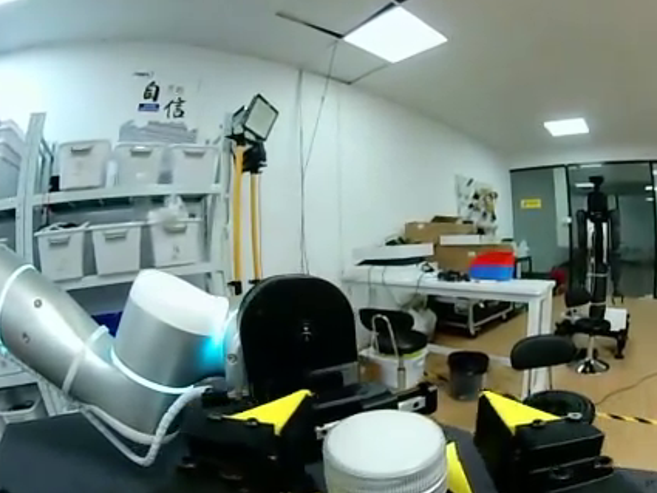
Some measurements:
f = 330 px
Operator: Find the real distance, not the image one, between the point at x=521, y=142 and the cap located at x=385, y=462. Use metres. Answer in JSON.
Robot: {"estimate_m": 5.03}
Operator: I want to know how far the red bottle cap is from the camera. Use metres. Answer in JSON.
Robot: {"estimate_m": null}
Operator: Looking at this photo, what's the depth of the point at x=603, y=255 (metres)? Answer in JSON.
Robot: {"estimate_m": 1.99}
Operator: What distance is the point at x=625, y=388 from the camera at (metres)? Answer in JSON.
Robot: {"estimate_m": 1.25}
